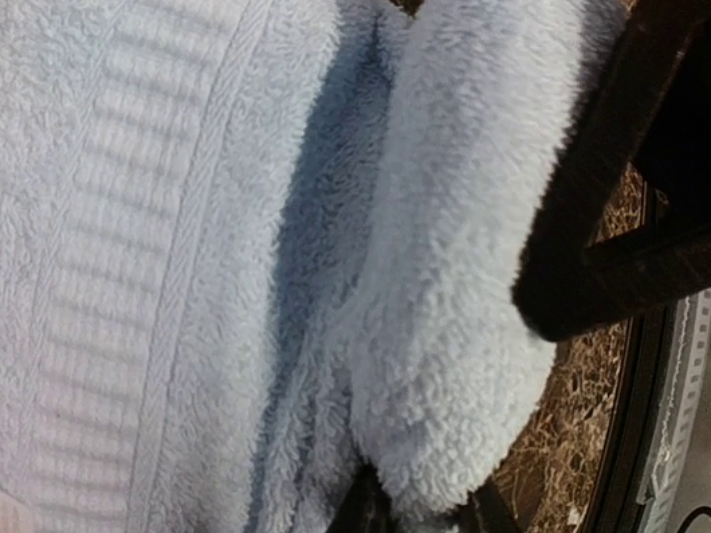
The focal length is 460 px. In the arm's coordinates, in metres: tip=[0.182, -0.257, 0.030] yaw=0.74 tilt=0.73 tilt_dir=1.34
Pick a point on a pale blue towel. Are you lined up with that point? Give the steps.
Pale blue towel: pixel (268, 184)
Where the gripper would land if lowered vertically: (378, 450)
Error right in the picture ≈ -0.024 m
Error up in the picture ≈ 0.065 m
Picture right, in the arm's axes = (cos(yaw), sin(yaw)) = (cos(0.74), sin(0.74)) = (0.738, 0.674)
Picture up, in the arm's axes = (-sin(yaw), cos(yaw)) = (-0.674, 0.738)
Move = error right × picture right + error up × picture up = -0.024 × (0.738, 0.674) + 0.065 × (-0.674, 0.738) = (-0.062, 0.032) m
Target = tip + move = (0.182, -0.257) + (-0.062, 0.032) = (0.120, -0.225) m
Distance to move = √((-0.062)² + 0.032²) = 0.070 m
Lined up (within 0.02 m)? 0.070 ≥ 0.02, so no
